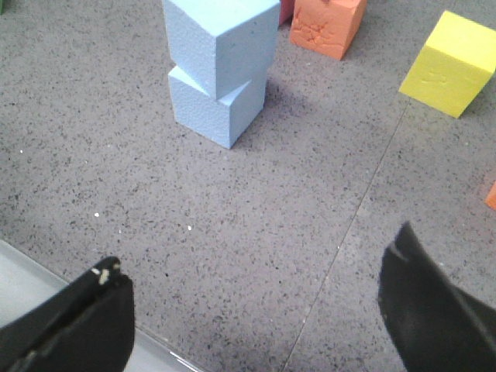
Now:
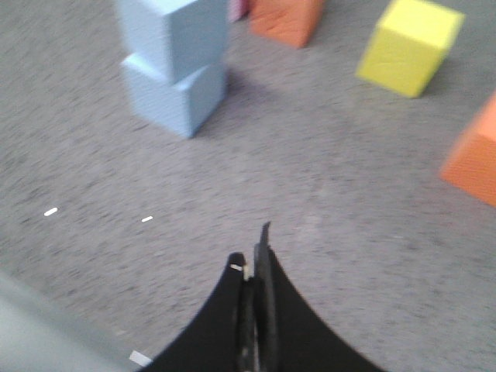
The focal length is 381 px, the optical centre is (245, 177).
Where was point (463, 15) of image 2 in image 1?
out of view
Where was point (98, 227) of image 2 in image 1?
[141, 234]
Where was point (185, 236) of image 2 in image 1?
[226, 248]
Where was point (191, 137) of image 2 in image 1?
[231, 148]
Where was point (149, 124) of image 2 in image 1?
[189, 132]
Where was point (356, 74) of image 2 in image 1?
[396, 91]
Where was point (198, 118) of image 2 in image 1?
[239, 129]
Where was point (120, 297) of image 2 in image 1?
[163, 307]
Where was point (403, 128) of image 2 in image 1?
[444, 148]
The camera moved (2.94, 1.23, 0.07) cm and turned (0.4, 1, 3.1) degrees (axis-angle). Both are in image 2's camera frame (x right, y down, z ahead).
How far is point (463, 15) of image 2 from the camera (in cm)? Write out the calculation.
In image 1: out of view, so can't triangulate
Estimated depth ≈ 46.7 cm
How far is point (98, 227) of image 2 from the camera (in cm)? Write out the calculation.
In image 1: (141, 234)
Lens distortion: small
With the camera's turn undone = (141, 234) rotated by (-0.4, -1, -3.1) degrees = (137, 243)
Parallax in x = 137 - 98 = 39 px
Pixels from centre = 137 - 245 = -108 px
Depth = (focal length * move right - pixels from centre * move ahead) / parallax = (381 * 2.94 - (-108) * 0.07) / 39 = (1120.14 - (-7.56)) / 39 = 1127.7 / 39 = 28.9 cm
